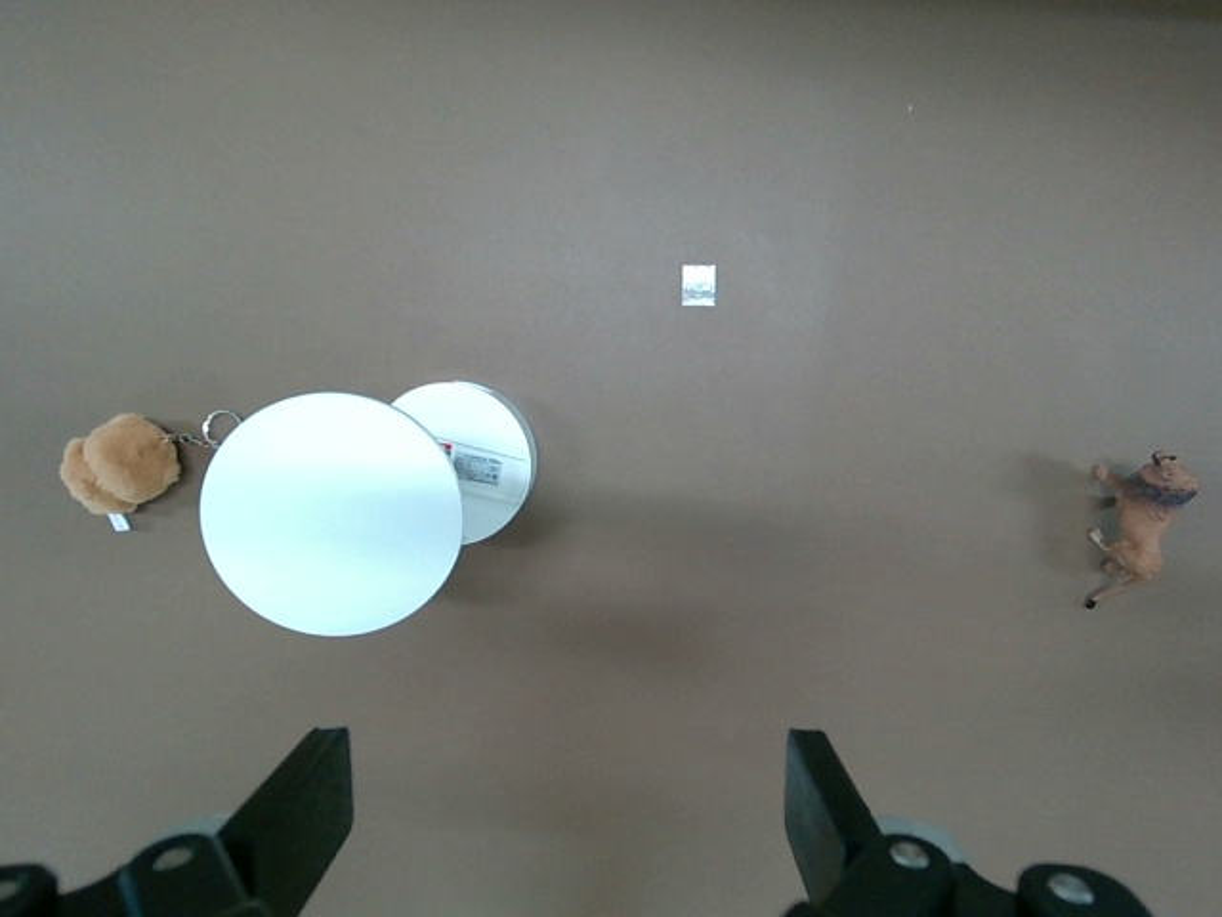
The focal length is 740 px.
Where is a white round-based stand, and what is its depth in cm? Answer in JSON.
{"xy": [478, 425], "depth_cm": 52.2}
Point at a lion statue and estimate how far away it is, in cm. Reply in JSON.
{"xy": [1152, 495], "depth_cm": 50.4}
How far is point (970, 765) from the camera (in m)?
0.592
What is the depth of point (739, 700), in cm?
58.4
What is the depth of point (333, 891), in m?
0.608
